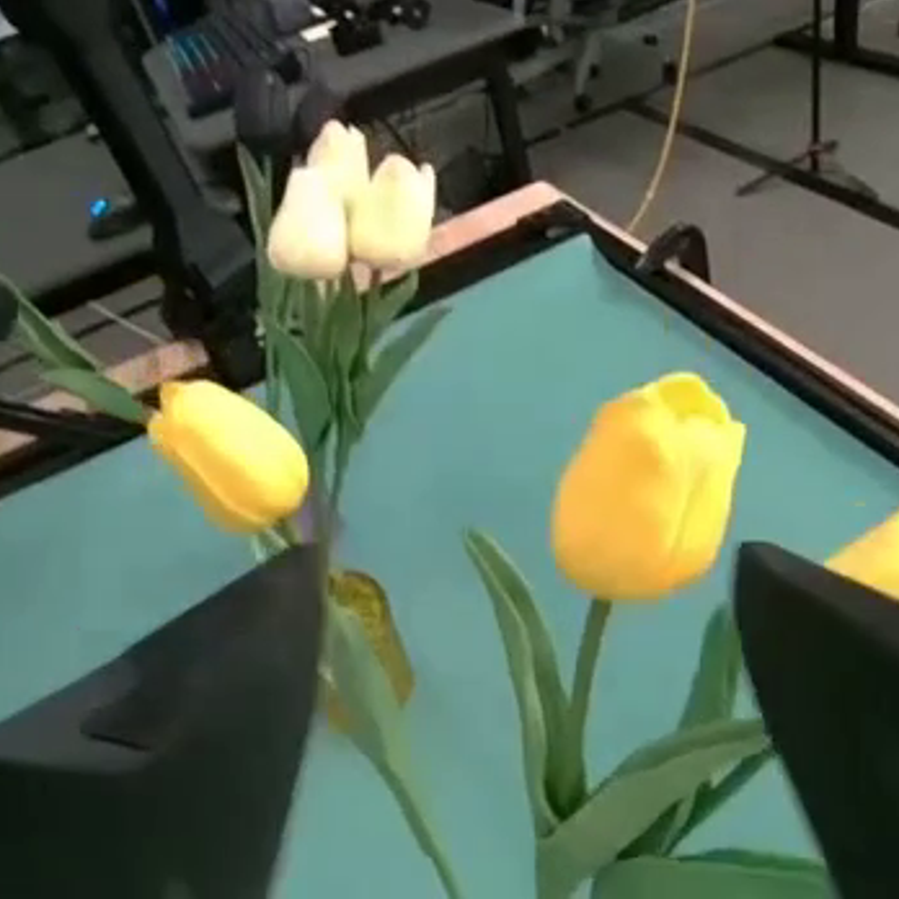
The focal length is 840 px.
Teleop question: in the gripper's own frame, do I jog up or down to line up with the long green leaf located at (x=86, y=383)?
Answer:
down
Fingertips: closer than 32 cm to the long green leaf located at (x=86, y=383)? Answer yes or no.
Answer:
no
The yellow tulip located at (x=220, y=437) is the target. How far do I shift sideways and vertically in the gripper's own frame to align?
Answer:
7.5 cm left and 2.2 cm down
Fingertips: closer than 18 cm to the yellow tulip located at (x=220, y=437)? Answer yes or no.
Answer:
yes
